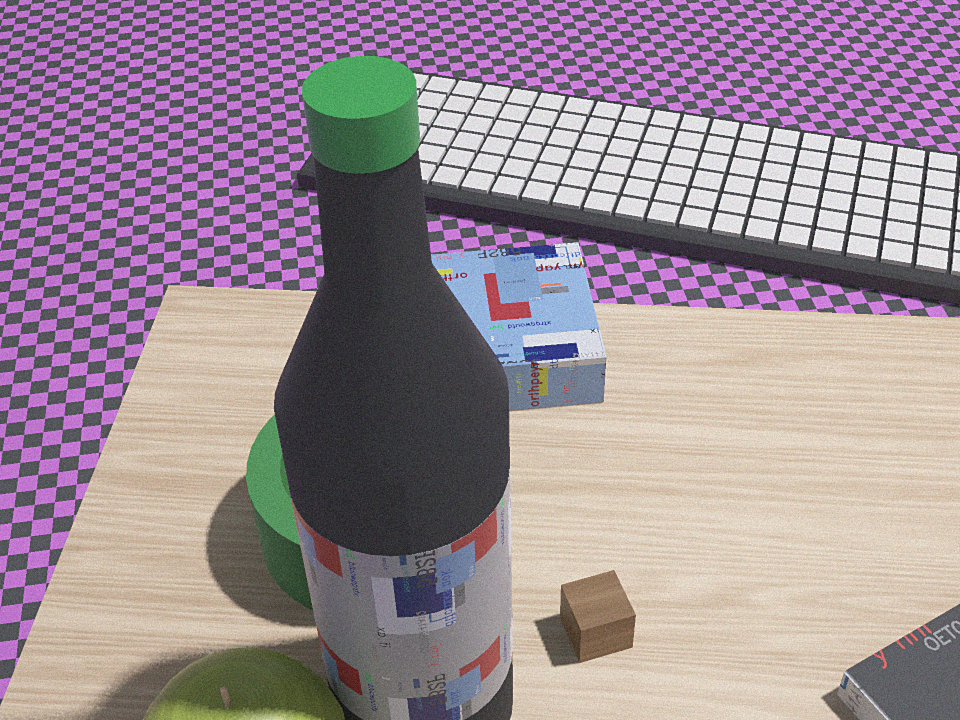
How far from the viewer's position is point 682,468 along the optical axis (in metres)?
0.636

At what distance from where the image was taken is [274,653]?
0.493 metres

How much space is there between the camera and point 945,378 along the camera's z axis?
675mm

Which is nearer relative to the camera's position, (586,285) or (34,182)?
(586,285)

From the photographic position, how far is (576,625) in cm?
54.7

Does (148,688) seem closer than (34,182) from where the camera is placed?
Yes

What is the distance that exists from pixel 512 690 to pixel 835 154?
0.422 metres

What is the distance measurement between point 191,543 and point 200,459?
0.174 ft

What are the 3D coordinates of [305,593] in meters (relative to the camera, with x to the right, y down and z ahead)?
(-0.078, 0.104, 0.574)

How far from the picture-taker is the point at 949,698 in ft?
1.710

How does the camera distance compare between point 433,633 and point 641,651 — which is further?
point 641,651

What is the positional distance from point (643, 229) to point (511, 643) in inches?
12.44

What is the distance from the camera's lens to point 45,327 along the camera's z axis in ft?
2.369

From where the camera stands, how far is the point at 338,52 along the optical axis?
3.032 ft

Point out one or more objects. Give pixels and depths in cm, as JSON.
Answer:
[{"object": "bottle", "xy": [395, 429], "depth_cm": 38.4}, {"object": "block", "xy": [597, 616], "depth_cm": 54.6}]

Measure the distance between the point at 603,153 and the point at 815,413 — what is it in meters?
0.232

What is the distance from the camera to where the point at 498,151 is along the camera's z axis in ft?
2.634

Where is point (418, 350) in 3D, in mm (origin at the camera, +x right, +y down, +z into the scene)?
(-18, -3, 378)
